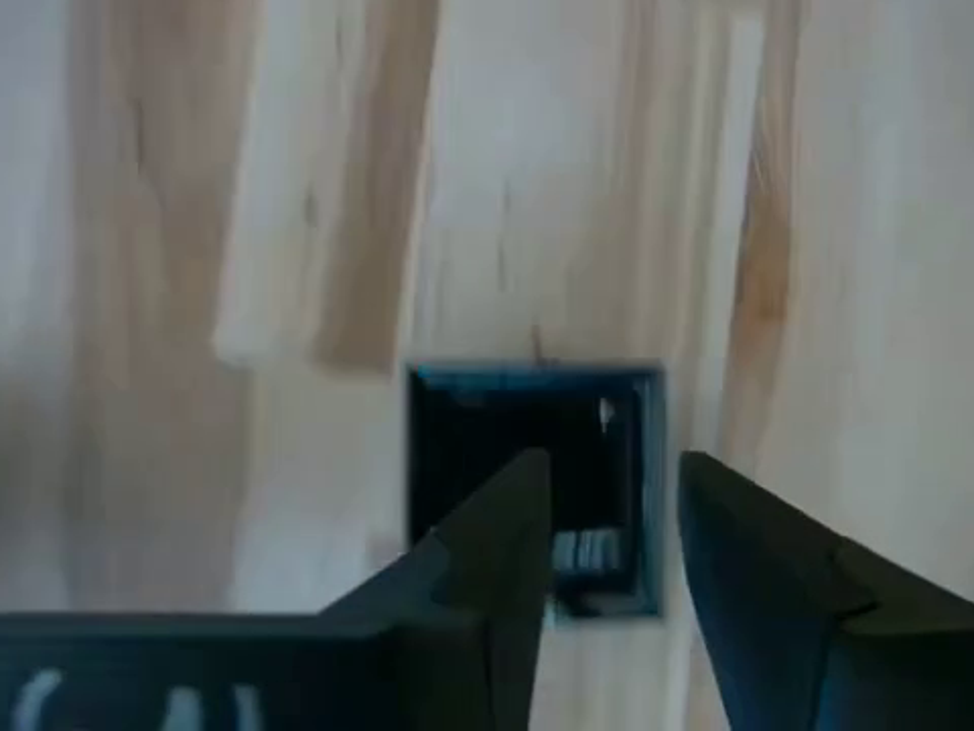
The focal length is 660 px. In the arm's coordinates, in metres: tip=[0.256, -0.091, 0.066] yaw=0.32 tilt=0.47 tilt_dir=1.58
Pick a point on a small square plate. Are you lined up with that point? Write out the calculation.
Small square plate: at (488, 439)
Spot straight below the gripper: (572, 473)
Offset right in the image ≈ -0.021 m
Offset up in the image ≈ 0.009 m
Image right, in the arm's axes = (cos(yaw), sin(yaw)) = (cos(0.32), sin(0.32)) = (0.949, 0.315)
Image up, in the arm's axes = (-sin(yaw), cos(yaw)) = (-0.315, 0.949)
Move = offset right · image right + offset up · image up = -0.021 · (0.949, 0.315) + 0.009 · (-0.315, 0.949) = (-0.023, 0.002) m
New position = tip + move = (0.256, -0.091) + (-0.023, 0.002) = (0.233, -0.089) m
Length of the move = √((-0.023)² + 0.002²) = 0.023 m
Lined up (within 0.02 m)? 0.023 ≥ 0.02, so no
